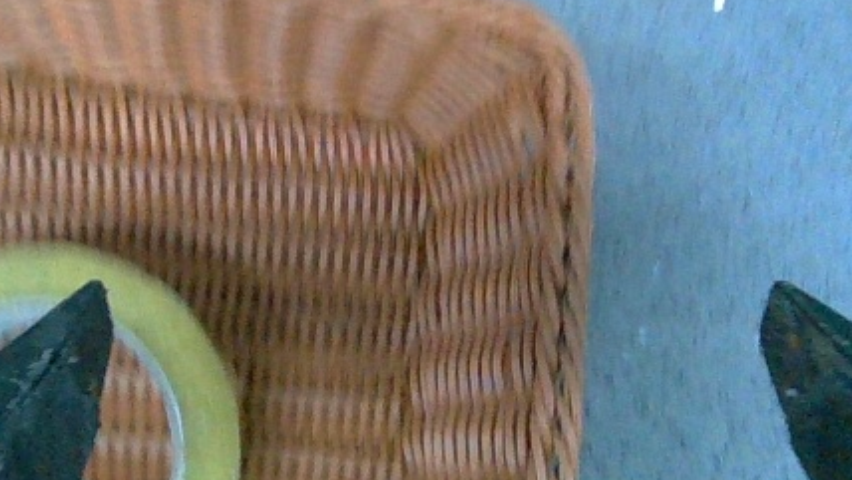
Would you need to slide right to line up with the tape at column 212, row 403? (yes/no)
no
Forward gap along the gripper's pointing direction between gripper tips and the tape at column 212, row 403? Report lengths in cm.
7.0 cm
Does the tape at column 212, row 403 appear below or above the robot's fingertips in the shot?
below
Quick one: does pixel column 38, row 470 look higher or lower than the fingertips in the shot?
lower
